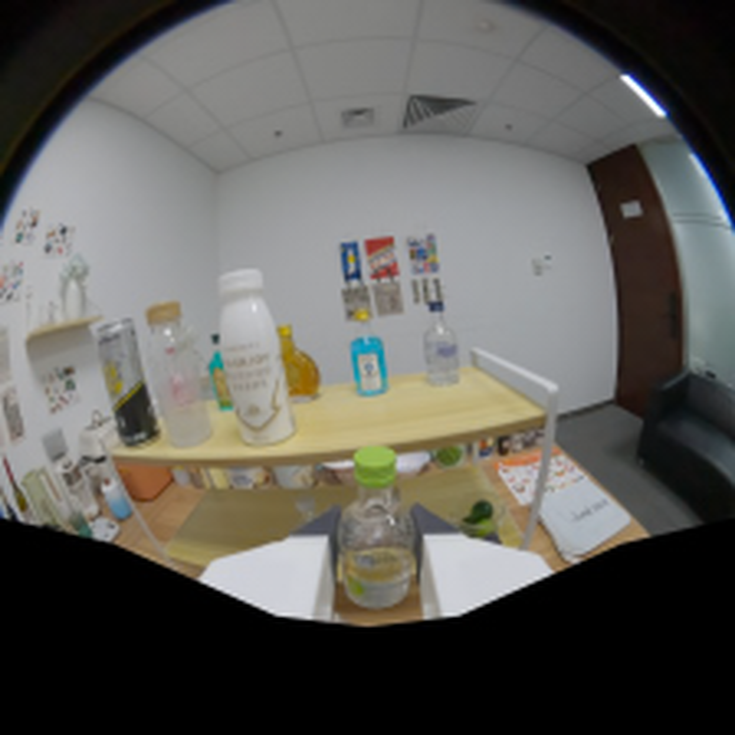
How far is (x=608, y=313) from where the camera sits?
1.939 metres

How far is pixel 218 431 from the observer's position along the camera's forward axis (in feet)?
0.889

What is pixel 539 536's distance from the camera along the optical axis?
15.36 inches

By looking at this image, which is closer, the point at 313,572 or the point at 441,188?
the point at 313,572

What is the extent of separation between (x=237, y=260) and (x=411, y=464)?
1.927 metres

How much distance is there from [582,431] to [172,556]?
266.7 cm

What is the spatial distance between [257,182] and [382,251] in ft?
3.778

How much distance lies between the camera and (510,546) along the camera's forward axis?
249 mm

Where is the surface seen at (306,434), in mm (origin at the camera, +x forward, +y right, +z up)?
(243, -53, -57)

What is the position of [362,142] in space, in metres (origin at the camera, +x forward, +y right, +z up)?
(1.684, -0.039, 1.748)

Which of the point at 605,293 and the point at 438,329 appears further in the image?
the point at 605,293

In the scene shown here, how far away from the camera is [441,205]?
1.798 m

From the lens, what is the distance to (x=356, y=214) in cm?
182.1

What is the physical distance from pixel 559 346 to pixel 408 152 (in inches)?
77.93

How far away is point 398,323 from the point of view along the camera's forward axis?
198.1 centimetres

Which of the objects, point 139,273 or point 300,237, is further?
point 300,237

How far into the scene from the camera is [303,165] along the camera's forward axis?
172.7cm
